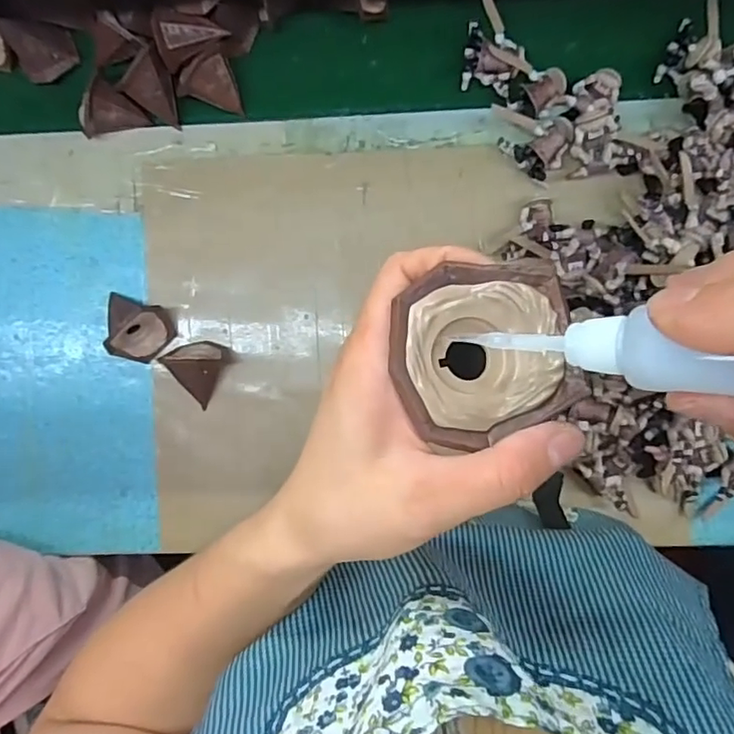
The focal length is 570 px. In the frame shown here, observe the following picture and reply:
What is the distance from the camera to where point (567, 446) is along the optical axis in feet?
0.621

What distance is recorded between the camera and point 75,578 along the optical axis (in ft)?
1.835

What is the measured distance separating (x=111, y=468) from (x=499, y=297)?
521 mm

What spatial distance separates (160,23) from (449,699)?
0.591 metres

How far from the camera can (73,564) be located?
582 mm

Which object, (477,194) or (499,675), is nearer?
(499,675)

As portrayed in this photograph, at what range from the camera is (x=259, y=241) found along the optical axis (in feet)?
1.907

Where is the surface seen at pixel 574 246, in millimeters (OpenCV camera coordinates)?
(186, -108, 522)

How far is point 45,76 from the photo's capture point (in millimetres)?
570

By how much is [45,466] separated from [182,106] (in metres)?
0.407

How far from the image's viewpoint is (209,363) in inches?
21.61

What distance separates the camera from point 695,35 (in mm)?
562

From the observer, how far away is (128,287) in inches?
23.02

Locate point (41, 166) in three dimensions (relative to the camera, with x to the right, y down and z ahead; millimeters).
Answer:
(-335, -206, 574)

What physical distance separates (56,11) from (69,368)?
354 millimetres

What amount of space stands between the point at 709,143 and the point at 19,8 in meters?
0.661

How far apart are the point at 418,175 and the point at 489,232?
9.2 centimetres

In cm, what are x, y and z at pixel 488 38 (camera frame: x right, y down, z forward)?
(11.6, -31.6, 55.9)

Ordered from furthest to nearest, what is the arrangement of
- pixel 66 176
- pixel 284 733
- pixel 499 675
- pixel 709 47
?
pixel 66 176 > pixel 709 47 > pixel 284 733 > pixel 499 675

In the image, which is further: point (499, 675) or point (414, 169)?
point (414, 169)

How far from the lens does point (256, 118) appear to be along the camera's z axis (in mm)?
585

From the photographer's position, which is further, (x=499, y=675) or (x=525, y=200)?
(x=525, y=200)

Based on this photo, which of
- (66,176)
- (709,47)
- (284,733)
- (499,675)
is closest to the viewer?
(499,675)
